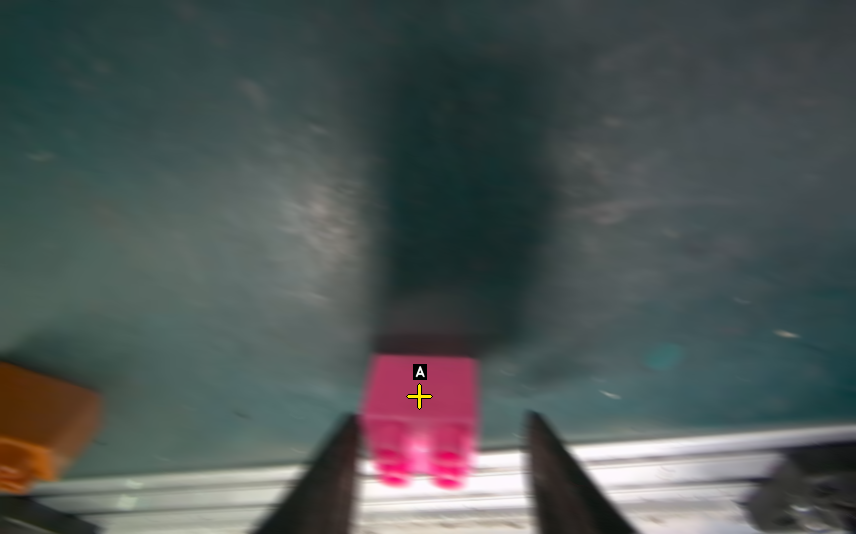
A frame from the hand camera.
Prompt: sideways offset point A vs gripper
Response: Left: 5 millimetres.

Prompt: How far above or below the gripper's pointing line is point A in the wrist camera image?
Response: Up: 19 millimetres.

